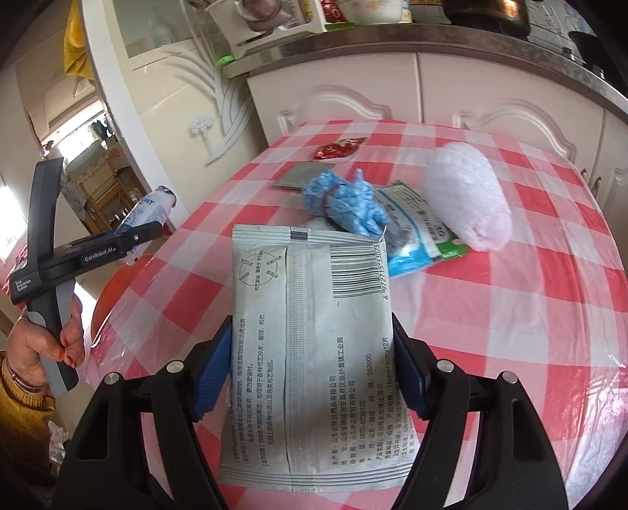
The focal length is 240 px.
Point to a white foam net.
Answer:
(467,200)

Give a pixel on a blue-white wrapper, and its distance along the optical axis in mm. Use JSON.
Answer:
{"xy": [416, 235], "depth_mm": 173}

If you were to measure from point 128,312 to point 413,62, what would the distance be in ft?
1.90

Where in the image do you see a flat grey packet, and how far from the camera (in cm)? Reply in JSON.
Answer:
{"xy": [310, 345], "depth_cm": 9.2}

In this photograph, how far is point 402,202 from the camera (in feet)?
0.66

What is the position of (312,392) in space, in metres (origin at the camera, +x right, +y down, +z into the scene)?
(0.001, 0.053, 0.084)

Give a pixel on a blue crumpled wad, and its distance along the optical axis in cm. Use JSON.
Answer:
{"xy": [345, 202], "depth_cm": 17.0}

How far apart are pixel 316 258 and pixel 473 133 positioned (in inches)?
16.52

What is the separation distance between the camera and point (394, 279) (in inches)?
6.86

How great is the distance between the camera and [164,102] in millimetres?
393

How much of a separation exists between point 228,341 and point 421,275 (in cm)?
14.3

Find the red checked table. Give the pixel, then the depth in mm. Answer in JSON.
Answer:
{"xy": [510, 314], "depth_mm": 125}

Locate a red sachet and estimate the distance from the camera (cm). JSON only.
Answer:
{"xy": [340, 148], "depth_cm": 31.7}

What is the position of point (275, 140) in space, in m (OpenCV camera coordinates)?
(-0.092, -0.306, 0.579)

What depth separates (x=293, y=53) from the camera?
1.172 feet

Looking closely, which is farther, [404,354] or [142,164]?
[142,164]

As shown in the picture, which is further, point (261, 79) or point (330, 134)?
point (261, 79)

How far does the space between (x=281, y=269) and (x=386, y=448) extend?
3.62 inches

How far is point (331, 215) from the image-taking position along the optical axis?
194 mm

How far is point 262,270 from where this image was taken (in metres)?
0.11

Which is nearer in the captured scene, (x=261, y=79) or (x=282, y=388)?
(x=282, y=388)

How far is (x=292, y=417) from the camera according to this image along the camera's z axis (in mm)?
78

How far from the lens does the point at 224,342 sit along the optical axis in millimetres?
89
